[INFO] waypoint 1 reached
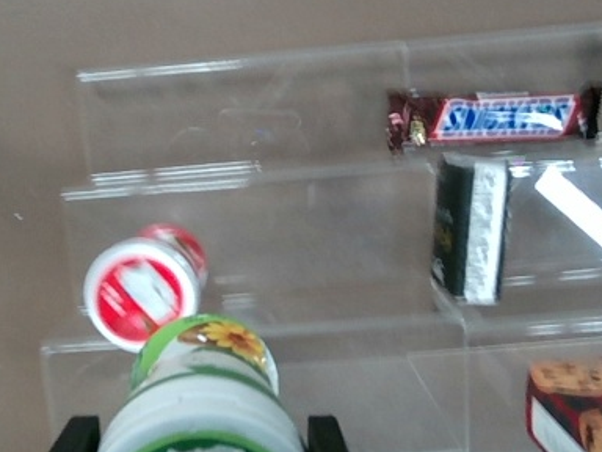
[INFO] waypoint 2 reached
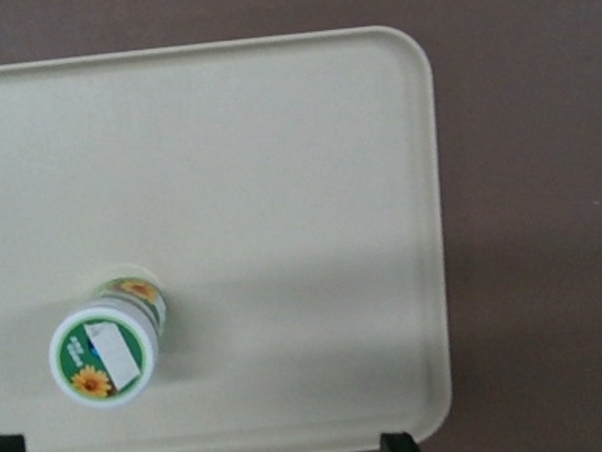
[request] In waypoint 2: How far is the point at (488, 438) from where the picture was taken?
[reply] 42.2 cm
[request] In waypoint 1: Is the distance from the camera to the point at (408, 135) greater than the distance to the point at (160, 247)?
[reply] yep
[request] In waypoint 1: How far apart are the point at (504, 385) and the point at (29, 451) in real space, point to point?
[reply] 37.9 cm
